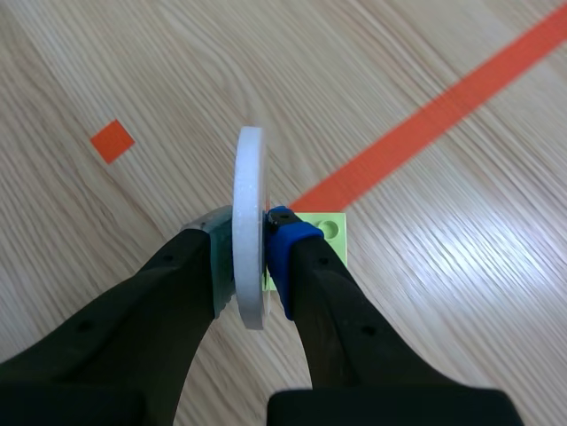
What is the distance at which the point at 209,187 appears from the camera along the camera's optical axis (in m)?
0.201

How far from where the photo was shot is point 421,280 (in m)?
0.194

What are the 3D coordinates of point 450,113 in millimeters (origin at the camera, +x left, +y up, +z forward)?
(-101, 62, 216)

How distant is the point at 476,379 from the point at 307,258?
15.4 centimetres

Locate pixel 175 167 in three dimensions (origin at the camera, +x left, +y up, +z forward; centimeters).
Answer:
(6.6, 2.6, 20.3)

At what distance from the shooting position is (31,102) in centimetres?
20.8

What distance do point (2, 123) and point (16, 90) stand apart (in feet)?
0.075

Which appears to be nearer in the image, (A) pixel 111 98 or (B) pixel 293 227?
(B) pixel 293 227

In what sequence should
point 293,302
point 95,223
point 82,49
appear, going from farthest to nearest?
point 82,49, point 95,223, point 293,302

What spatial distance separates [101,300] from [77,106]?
0.184 m

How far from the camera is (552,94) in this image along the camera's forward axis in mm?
221

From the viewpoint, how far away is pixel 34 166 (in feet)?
0.656

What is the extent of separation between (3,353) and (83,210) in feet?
0.274

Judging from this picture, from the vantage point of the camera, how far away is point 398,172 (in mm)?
207

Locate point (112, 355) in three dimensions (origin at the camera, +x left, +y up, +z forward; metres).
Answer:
(0.032, -0.026, 0.062)

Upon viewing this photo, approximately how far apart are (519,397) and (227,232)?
18.6 cm

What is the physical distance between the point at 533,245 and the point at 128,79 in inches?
10.38

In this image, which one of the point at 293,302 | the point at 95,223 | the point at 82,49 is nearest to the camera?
the point at 293,302

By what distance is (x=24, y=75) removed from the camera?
21.1 cm

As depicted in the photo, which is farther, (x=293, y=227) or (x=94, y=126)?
(x=94, y=126)

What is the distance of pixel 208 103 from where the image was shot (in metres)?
0.212

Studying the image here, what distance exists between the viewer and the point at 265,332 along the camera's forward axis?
7.33 inches
